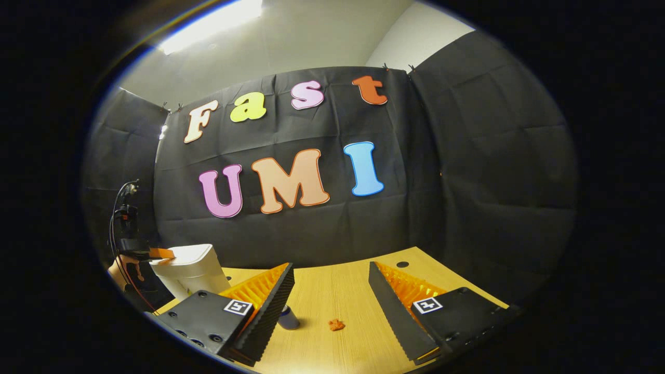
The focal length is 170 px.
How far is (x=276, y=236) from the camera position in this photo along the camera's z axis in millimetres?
919

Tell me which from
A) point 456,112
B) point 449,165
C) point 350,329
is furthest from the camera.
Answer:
point 449,165

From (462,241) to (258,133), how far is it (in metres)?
1.463

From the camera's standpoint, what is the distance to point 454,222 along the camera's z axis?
893 millimetres

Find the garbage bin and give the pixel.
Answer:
[195, 275]

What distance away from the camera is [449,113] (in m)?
0.715

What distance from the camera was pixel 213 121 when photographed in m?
0.749

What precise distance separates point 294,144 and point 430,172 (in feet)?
2.783

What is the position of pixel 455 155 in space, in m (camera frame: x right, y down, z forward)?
(0.767, -0.332, 0.789)

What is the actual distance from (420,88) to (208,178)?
1546 millimetres

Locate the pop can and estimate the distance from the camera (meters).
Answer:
(287, 318), 0.371 meters

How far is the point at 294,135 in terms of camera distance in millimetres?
882

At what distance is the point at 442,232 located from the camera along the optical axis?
0.991 meters

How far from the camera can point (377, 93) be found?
35.90 inches

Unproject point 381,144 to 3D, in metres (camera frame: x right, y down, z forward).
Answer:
(0.312, -0.391, 0.917)

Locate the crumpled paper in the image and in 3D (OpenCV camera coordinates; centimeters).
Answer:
(336,325), at (2.6, 42.1, 39.2)

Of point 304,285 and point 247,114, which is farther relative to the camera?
point 247,114

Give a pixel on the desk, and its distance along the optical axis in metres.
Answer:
[343, 291], 0.611 metres

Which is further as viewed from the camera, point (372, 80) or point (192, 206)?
point (372, 80)

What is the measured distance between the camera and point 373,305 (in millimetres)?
475

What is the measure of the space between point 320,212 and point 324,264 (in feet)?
1.161
